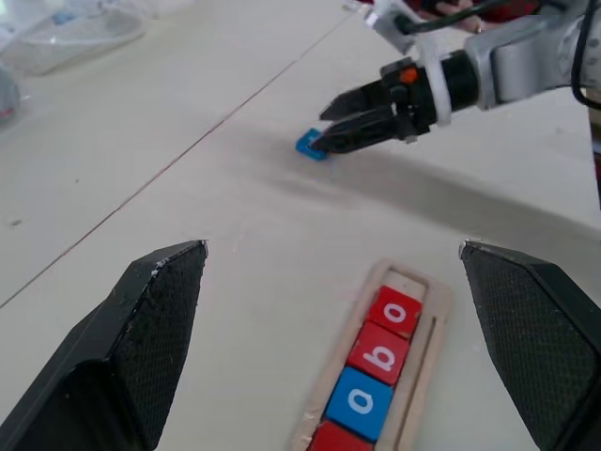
* **the tray camera distance:** 25.8 centimetres
